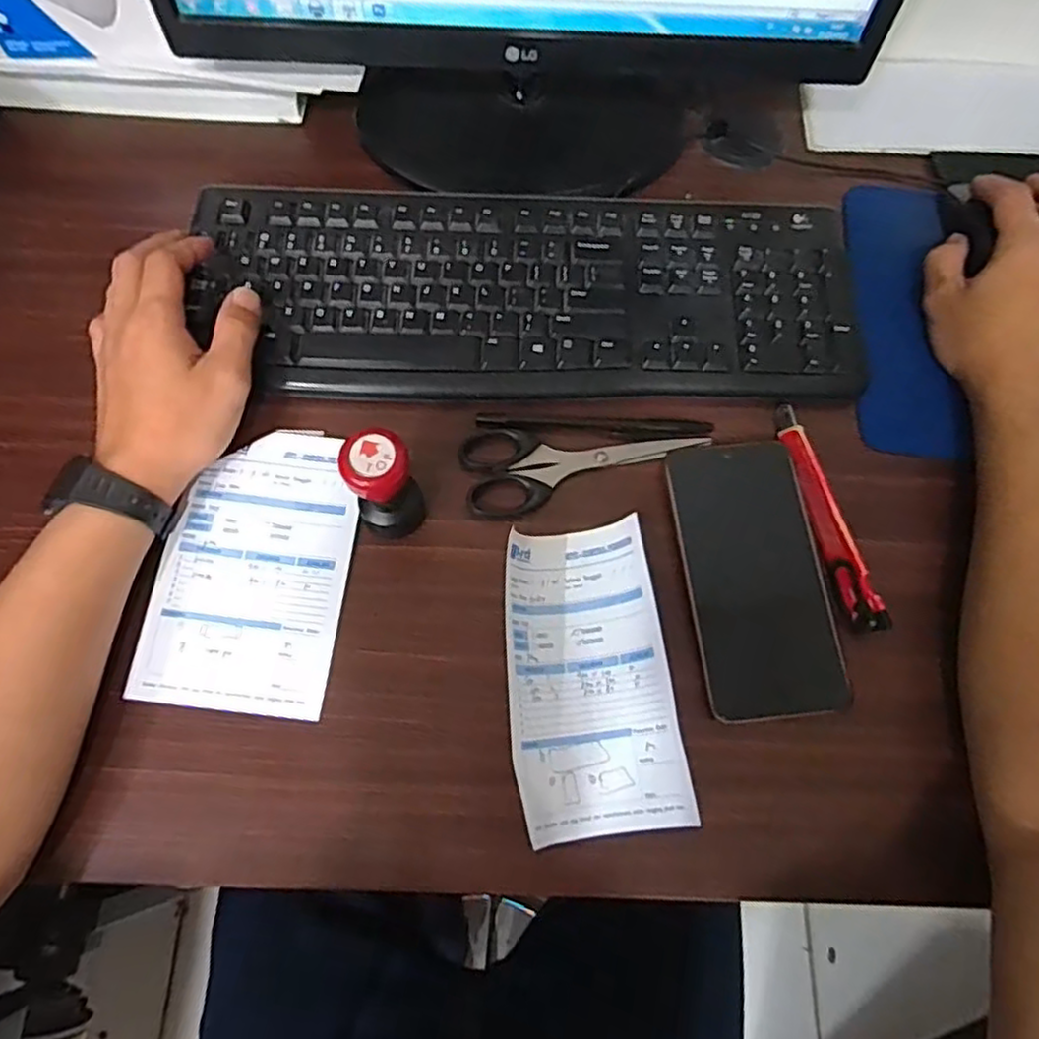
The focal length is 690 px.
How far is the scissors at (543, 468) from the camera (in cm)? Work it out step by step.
Edge pixels: (459, 448), (711, 441)
Real size across the view ≈ 15.4 cm
Size in the image = sqrt((711 - 459)^2 + (448 - 441)^2) = 252 px
Depth = focal length * real size / size in the image = 690 * 15.4 / 252 = 42.2 cm
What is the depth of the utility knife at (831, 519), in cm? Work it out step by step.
Edge pixels: (776, 409), (878, 630)
Real size across the view ≈ 14.3 cm
Size in the image = sqrt((878 - 776)^2 + (630 - 409)^2) = 243 px
Depth = focal length * real size / size in the image = 690 * 14.3 / 243 = 40.6 cm
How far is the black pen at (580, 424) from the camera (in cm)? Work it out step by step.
Edge pixels: (475, 425), (713, 430)
Real size across the view ≈ 14.8 cm
Size in the image = sqrt((713 - 475)^2 + (430 - 425)^2) = 238 px
Depth = focal length * real size / size in the image = 690 * 14.8 / 238 = 42.9 cm
